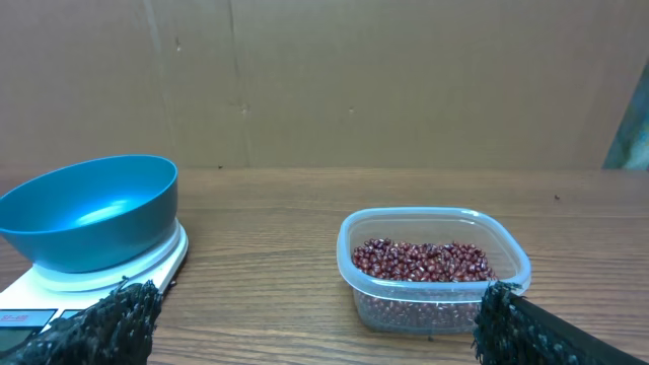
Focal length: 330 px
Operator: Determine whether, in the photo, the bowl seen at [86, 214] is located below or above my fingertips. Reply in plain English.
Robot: In the photo, the bowl seen at [86, 214] is above the fingertips.
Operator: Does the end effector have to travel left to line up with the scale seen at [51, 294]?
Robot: Yep
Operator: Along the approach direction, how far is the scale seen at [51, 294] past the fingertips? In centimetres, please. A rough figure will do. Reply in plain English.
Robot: Counting only the direction the gripper points, the scale seen at [51, 294] is ahead of the jaw tips by 17 cm.
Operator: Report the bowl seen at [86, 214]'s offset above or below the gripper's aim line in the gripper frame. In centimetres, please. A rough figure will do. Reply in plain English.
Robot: The up/down offset of the bowl seen at [86, 214] from the tool axis, in the tool frame, is 13 cm down.
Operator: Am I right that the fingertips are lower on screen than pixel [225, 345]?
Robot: Nope.
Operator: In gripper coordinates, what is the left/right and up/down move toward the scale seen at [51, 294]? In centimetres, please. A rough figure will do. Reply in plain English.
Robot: Aligning the claw with the scale seen at [51, 294] in gripper coordinates takes 26 cm to the left and 16 cm down.
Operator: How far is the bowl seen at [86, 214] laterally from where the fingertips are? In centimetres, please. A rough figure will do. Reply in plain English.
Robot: Measured left/right from the fingertips, the bowl seen at [86, 214] sits 29 cm to the left.
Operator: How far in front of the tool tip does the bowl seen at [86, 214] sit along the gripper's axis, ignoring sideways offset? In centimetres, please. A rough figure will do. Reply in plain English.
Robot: The along-axis distance from the fingertips to the bowl seen at [86, 214] works out to 27 cm.
